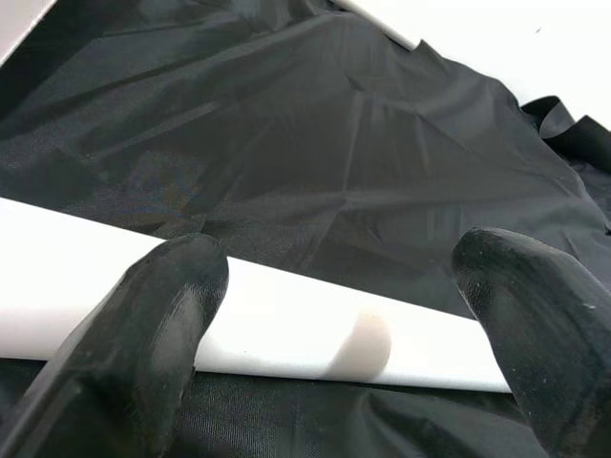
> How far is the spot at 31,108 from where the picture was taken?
7.1 inches
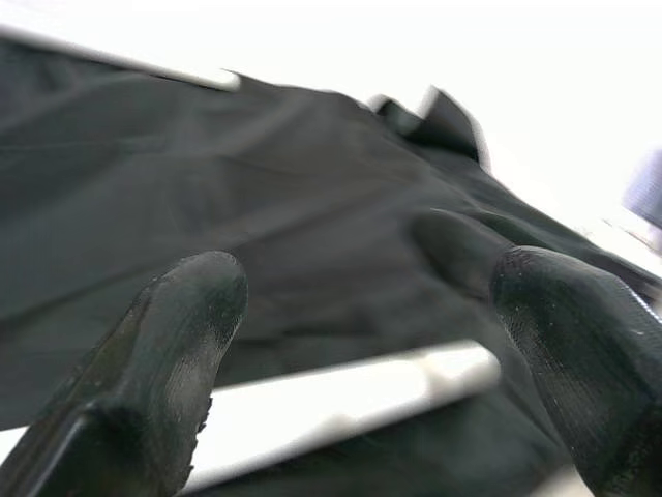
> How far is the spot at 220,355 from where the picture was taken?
3.5 inches
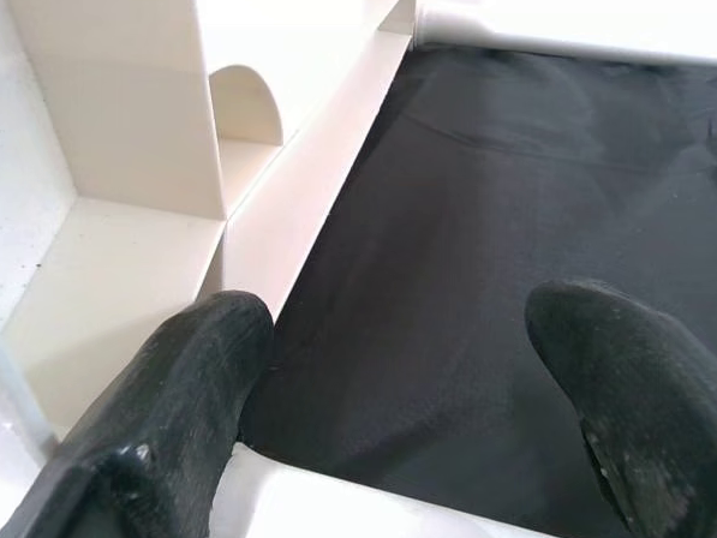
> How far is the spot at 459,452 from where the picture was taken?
6.0 inches
